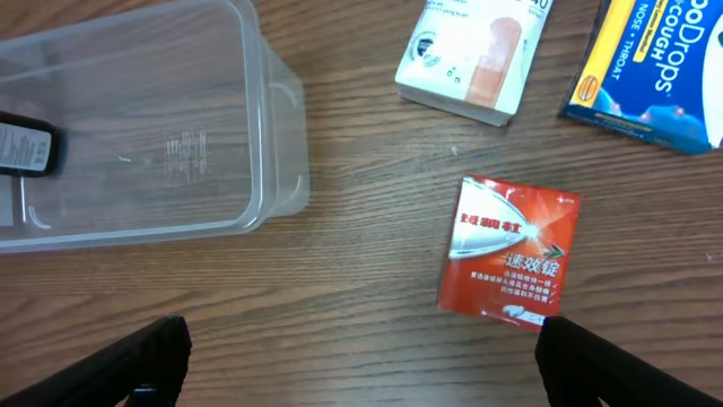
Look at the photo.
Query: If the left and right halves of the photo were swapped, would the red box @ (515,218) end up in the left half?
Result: yes
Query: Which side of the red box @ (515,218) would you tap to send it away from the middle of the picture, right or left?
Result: left
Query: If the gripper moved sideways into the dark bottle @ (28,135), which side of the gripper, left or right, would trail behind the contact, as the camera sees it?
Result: right
